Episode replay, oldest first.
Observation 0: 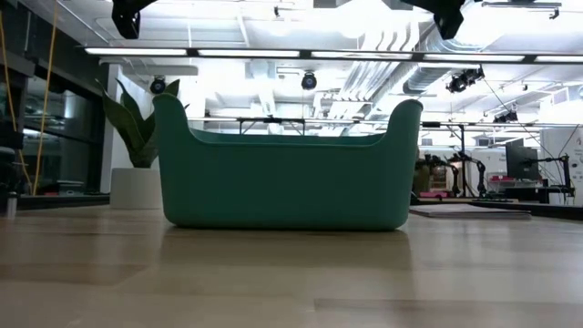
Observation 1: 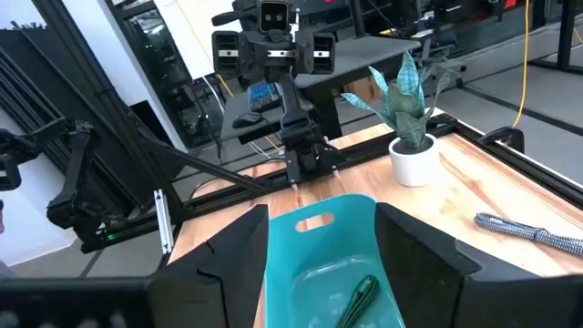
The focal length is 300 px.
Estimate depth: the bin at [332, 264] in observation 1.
~48.3 centimeters.
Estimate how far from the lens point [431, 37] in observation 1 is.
~213.6 centimeters.
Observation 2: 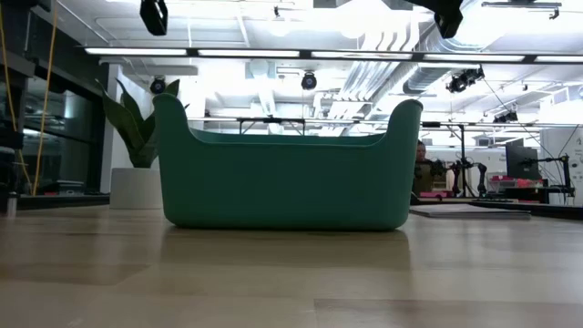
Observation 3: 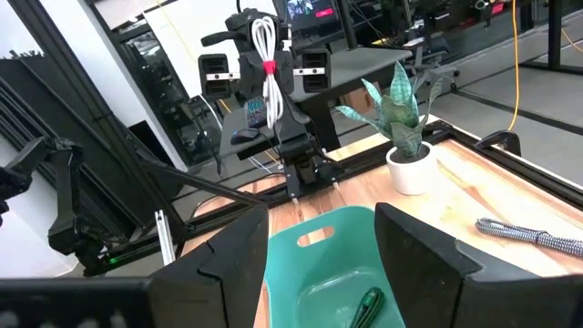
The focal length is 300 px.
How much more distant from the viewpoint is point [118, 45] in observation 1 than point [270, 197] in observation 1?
~226.7 centimeters.
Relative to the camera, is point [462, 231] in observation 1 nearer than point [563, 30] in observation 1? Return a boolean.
True
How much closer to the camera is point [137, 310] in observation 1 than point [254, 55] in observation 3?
38.6 centimeters.
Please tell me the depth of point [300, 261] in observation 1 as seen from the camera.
~47.8 centimeters.
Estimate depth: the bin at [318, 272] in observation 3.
~47.7 centimeters.
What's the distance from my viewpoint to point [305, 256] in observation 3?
~46.4 centimeters.
